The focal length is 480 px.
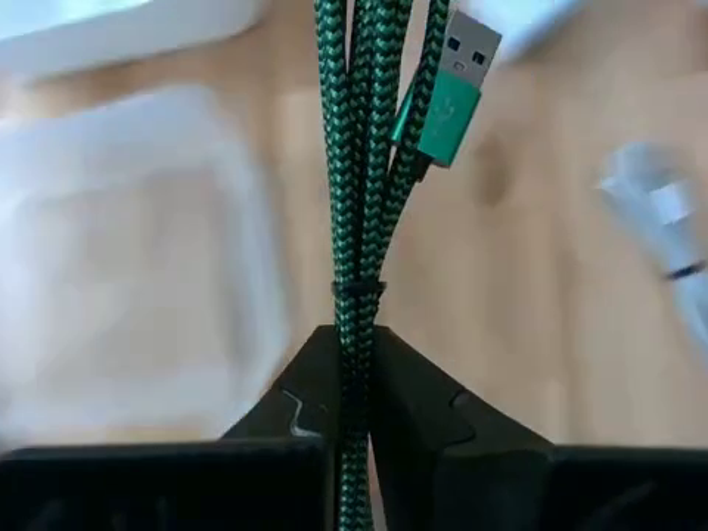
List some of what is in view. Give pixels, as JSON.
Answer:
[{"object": "green braided cable", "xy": [354, 162]}]

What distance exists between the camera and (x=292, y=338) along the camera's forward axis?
265 millimetres

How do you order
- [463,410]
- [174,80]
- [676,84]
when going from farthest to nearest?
1. [174,80]
2. [676,84]
3. [463,410]

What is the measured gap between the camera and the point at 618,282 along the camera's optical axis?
0.246 meters

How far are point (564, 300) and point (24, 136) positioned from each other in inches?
12.94

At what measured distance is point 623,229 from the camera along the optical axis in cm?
24.6

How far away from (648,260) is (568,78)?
0.325 feet

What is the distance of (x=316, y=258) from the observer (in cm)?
26.3

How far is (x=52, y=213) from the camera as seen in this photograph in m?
0.281

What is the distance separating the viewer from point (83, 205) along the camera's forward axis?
279 millimetres

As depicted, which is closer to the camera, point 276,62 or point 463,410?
point 463,410

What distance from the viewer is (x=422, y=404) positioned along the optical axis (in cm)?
7.1

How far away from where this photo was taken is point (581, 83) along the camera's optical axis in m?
0.248

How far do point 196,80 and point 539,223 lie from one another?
204 mm

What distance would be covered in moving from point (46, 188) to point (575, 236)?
305mm

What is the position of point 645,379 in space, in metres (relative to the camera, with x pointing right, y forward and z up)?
(0.144, 0.245, -0.057)

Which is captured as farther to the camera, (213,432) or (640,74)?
(213,432)

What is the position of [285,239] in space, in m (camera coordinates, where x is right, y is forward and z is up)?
(-0.039, 0.265, 0.014)
